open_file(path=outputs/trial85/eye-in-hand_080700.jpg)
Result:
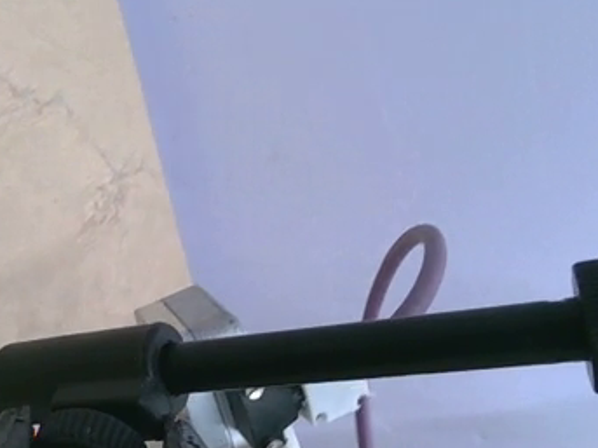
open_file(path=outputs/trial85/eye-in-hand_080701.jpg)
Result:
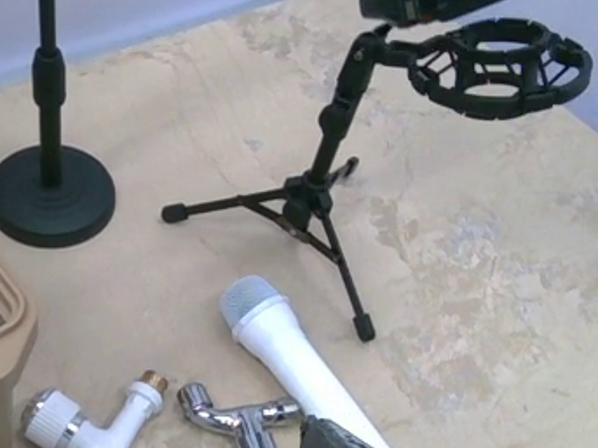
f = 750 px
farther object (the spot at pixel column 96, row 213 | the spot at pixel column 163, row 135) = spot at pixel column 163, row 135
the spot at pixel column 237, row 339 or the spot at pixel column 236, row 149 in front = spot at pixel column 237, row 339
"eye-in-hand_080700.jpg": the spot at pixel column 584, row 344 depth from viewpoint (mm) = 123
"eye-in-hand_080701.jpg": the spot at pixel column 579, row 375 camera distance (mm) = 639
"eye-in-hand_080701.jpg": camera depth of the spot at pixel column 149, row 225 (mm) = 635
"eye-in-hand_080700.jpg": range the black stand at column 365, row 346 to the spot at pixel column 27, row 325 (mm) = 260
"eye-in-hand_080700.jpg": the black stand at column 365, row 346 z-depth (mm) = 134
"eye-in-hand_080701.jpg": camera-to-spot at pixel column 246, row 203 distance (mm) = 639
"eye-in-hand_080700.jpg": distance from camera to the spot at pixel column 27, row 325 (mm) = 349
